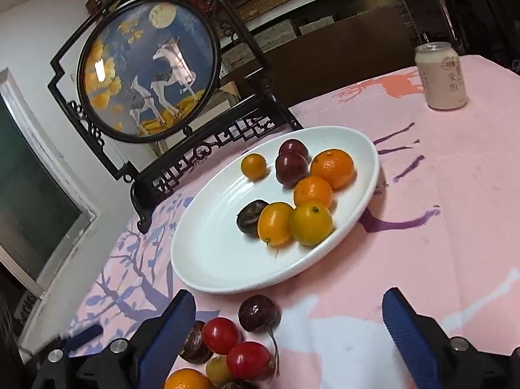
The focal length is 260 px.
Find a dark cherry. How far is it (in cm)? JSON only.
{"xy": [259, 313], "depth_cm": 18.0}
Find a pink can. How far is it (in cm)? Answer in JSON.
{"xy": [442, 76], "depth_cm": 25.1}
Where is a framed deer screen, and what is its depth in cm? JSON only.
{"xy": [147, 70], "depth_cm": 37.2}
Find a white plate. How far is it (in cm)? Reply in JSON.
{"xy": [210, 259], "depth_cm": 28.0}
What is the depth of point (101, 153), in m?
0.437
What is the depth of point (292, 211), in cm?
21.6
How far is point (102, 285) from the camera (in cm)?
41.2
